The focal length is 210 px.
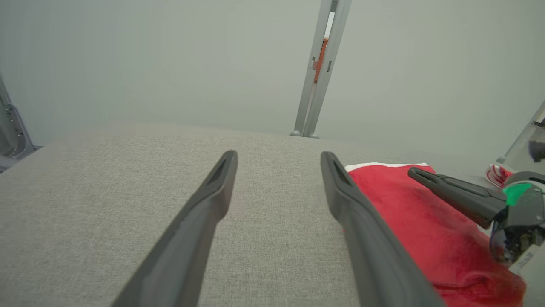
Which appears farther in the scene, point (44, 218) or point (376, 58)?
point (376, 58)

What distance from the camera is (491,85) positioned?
72.9 centimetres

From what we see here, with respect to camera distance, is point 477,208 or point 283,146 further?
point 283,146

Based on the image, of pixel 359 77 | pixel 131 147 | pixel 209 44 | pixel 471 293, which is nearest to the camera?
pixel 471 293

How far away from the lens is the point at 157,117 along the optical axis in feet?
2.360

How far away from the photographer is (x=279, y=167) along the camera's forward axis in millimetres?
330

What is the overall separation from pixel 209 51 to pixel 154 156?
1.445 ft

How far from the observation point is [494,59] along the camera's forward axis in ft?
2.238

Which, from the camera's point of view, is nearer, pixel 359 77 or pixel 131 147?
pixel 131 147

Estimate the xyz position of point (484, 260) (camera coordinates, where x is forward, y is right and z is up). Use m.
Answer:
(0.179, 0.195, -0.106)

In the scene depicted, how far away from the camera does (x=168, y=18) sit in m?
0.582

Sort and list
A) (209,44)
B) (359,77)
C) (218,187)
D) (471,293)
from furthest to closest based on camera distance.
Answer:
(359,77)
(209,44)
(471,293)
(218,187)

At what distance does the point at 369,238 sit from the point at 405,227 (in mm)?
186

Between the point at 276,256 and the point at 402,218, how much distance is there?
0.461ft

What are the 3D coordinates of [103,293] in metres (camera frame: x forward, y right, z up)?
(0.158, -0.137, -0.119)

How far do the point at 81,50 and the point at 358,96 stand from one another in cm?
89.7

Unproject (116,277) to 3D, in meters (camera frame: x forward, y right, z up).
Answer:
(0.170, -0.133, -0.112)

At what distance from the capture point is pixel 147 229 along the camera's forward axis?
210 millimetres

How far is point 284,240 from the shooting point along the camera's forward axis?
222mm

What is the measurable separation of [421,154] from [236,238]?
1.572ft

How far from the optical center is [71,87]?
652 mm

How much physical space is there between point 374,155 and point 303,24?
1.439ft

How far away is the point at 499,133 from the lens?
838 mm
